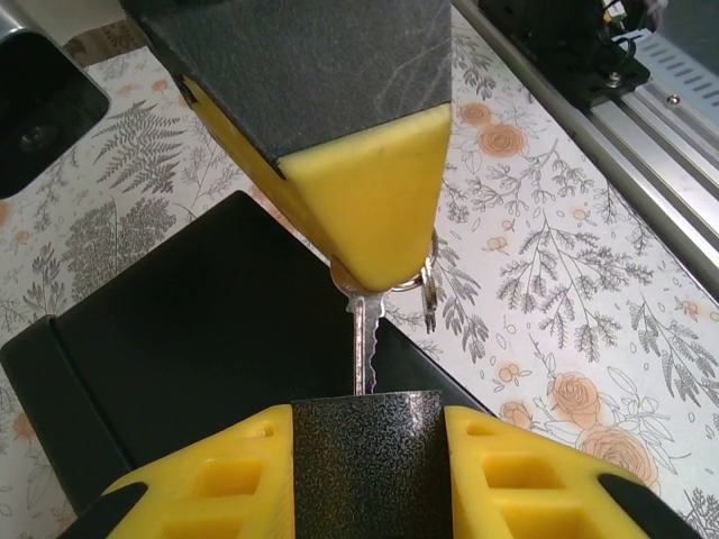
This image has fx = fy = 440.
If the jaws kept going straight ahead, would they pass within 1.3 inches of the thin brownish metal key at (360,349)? yes
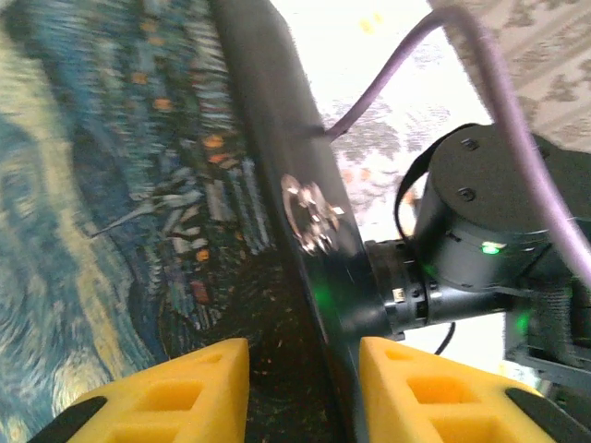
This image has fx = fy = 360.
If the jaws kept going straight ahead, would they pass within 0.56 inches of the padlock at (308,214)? no
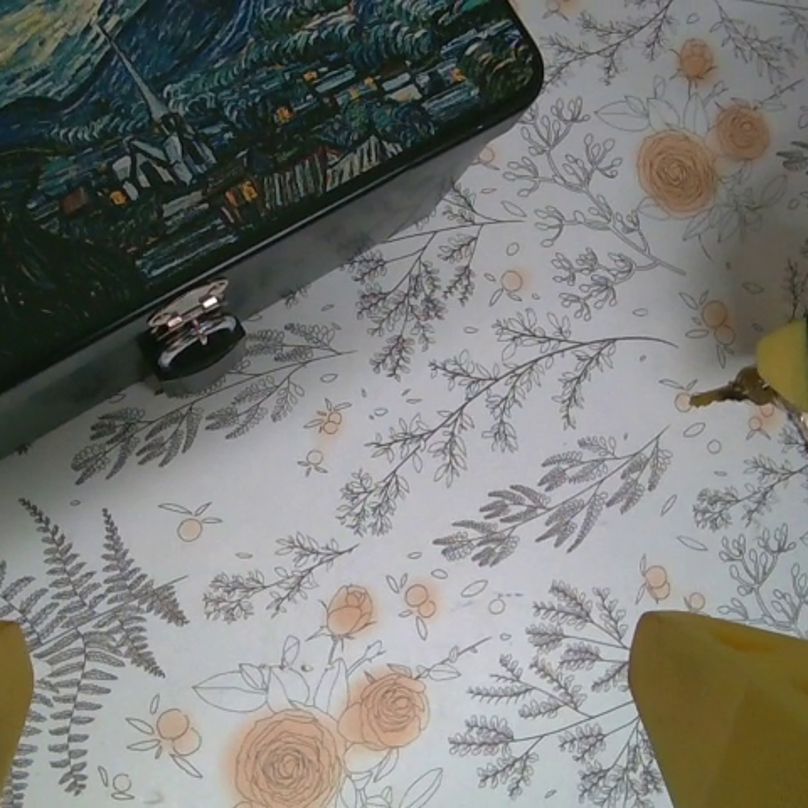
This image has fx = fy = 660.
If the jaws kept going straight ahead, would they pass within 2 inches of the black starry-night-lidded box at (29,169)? no
